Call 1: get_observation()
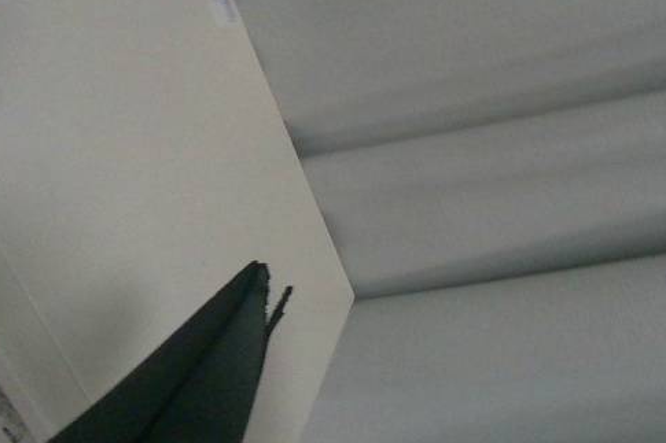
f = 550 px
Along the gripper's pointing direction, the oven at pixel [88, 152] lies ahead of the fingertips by 74 mm.
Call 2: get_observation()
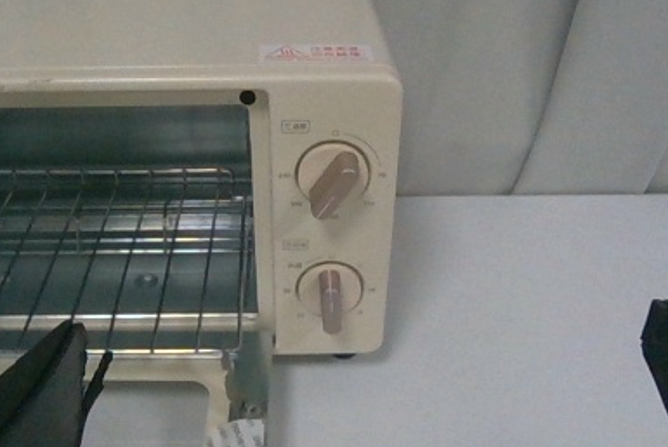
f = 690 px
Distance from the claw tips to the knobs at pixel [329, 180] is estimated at 234 mm.
